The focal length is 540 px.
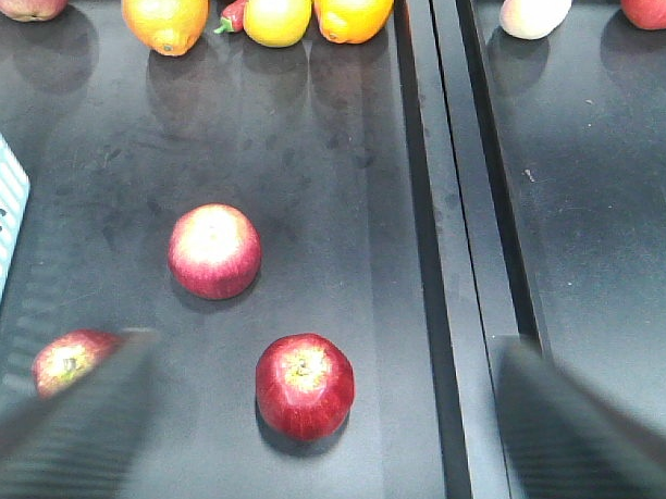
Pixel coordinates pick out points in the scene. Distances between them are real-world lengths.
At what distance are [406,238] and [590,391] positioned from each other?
0.428 metres

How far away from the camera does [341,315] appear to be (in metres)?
0.480

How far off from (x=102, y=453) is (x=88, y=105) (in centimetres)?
59.3

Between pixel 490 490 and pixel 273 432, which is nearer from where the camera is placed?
pixel 490 490

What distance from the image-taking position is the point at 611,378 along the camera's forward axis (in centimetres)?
45.3

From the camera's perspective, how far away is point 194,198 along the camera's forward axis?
53.9 centimetres

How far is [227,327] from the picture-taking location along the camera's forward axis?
0.474m

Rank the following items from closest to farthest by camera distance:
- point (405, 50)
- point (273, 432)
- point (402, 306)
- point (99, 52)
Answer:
point (273, 432), point (402, 306), point (405, 50), point (99, 52)

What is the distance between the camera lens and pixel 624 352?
1.524ft

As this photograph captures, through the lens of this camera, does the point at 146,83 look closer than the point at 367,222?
No

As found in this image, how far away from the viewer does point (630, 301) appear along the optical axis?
1.602ft

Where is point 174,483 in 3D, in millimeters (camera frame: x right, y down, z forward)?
(-119, 176, 413)

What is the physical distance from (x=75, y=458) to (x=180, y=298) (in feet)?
1.379

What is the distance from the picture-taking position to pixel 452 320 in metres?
0.409

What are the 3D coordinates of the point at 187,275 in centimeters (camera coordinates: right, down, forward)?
(-11.9, 2.1, 44.2)

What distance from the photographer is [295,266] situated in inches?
19.82

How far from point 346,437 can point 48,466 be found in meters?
0.383

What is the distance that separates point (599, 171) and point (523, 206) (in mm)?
96

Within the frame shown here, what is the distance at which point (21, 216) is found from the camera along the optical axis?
50.9cm

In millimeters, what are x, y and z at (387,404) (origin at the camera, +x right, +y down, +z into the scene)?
(45, 127, 443)

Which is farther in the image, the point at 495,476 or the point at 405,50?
the point at 405,50

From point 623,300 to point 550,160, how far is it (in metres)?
0.163

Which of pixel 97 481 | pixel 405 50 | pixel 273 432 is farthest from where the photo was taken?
pixel 405 50
